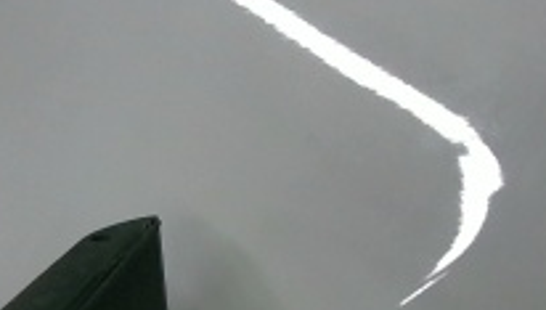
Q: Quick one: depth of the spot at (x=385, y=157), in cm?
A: approximately 10 cm
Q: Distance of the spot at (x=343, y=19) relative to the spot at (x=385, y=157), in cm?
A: approximately 4 cm
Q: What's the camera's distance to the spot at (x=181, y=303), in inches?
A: approximately 4 in
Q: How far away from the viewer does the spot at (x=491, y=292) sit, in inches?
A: approximately 3 in
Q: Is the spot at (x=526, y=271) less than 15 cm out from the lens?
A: yes
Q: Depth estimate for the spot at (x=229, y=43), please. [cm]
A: approximately 13 cm
